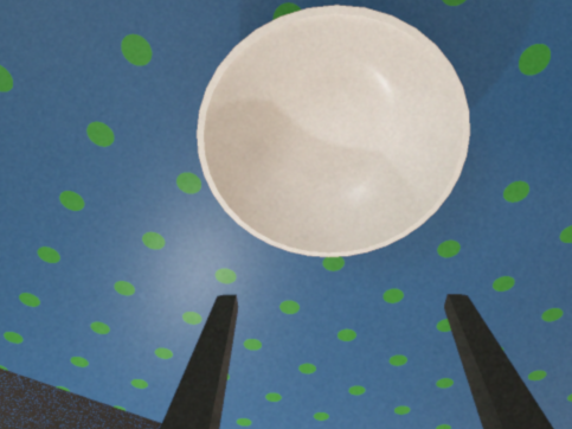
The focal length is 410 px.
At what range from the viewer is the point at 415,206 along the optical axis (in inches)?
8.82

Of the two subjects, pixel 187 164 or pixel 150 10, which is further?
pixel 187 164

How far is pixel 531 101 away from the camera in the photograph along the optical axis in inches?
8.77

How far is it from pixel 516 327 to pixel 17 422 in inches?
101.94

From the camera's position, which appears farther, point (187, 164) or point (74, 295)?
point (74, 295)

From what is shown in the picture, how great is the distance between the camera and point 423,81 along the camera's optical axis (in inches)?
7.84

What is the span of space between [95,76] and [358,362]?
11.74 inches

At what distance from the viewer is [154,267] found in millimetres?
310

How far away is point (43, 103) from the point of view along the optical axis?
24.1 cm

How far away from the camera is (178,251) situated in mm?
300

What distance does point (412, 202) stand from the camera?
0.742 ft

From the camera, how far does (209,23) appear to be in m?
0.211

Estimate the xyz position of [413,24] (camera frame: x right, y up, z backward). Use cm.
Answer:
(6.4, 9.5, -20.5)

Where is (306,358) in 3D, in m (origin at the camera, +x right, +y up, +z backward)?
(0.018, -0.128, -0.363)

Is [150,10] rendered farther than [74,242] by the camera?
No

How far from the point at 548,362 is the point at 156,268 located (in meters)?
0.342

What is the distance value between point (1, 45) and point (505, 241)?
324 millimetres

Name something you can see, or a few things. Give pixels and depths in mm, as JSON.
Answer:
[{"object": "bowl", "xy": [333, 130], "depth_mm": 236}]
